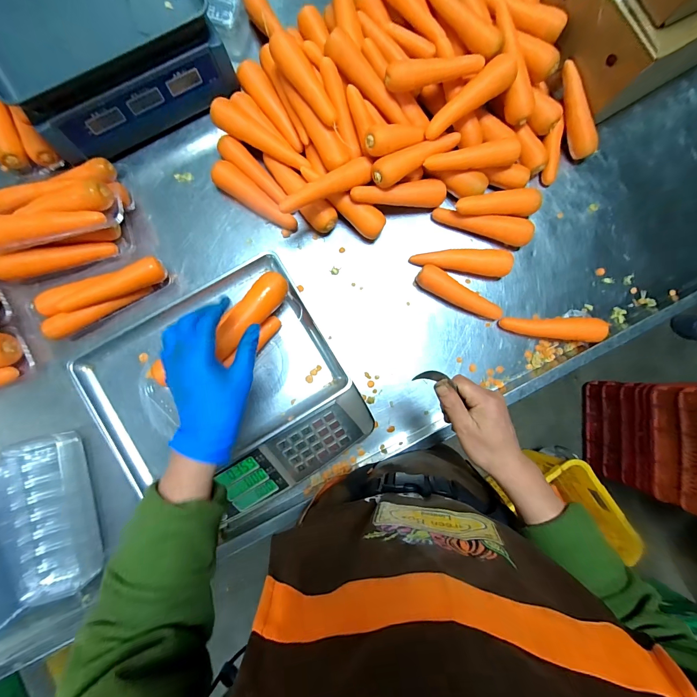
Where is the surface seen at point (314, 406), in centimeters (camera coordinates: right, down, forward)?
(-5.1, 8.6, 48.1)

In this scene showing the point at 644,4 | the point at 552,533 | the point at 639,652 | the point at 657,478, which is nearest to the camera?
the point at 639,652

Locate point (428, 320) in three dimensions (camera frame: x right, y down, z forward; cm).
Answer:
(15.5, -5.6, 61.8)

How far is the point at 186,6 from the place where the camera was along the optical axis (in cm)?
48.7

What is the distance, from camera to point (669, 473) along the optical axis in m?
1.081

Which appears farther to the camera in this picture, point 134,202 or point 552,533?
point 134,202

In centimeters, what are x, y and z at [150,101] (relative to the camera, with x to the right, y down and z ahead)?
(-33.4, -41.8, 54.0)

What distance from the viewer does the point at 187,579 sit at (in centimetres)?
30.6

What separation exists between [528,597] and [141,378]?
51.5cm

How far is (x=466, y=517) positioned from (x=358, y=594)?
148 mm

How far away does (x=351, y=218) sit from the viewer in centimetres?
58.2

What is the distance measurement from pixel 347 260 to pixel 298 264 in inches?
3.69

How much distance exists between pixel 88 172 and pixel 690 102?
1.190m

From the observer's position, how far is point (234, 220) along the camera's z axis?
0.608 metres

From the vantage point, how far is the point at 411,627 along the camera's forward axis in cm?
20.0

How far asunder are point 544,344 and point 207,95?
0.781 metres

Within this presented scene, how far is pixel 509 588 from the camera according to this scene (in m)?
0.237

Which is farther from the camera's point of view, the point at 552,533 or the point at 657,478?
the point at 657,478

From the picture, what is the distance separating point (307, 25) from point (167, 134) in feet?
1.053

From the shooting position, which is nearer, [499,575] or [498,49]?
[499,575]

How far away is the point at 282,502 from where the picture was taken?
58.2 centimetres

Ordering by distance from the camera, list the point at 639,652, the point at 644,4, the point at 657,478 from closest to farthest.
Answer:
the point at 639,652, the point at 644,4, the point at 657,478

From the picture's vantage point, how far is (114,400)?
0.469 metres
